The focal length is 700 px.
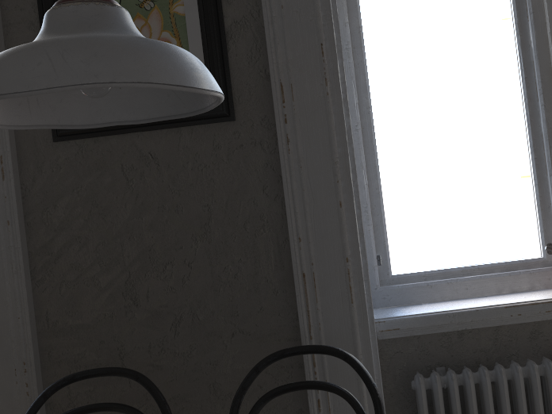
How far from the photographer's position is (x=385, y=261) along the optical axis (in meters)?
2.36

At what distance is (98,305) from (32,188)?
0.38 m

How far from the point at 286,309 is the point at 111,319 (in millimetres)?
498

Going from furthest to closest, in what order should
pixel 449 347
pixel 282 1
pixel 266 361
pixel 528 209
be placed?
pixel 528 209 → pixel 449 347 → pixel 282 1 → pixel 266 361

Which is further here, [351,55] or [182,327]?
[351,55]

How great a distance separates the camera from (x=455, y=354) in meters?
2.16

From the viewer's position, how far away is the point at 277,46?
197cm

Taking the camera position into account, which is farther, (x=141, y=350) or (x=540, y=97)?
(x=540, y=97)

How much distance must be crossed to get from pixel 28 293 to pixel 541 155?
166cm

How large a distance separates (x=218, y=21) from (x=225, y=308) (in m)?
0.82

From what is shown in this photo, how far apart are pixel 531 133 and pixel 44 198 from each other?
1.55 m

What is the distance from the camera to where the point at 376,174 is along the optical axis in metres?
2.36

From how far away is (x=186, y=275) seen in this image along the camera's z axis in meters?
2.03

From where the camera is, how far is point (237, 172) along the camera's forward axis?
6.61ft

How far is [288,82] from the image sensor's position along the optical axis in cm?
197

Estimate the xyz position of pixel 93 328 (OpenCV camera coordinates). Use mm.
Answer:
(-512, 345, 2064)

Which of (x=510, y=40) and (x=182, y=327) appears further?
(x=510, y=40)

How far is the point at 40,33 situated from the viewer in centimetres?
105

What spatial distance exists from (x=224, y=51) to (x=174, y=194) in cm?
43

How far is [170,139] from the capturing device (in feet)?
6.68

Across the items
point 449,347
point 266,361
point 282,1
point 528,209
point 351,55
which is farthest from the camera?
point 528,209

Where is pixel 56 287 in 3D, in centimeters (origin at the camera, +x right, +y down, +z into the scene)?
(-62, 23, 207)

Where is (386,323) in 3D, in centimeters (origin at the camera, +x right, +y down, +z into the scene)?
(34, 36, 213)
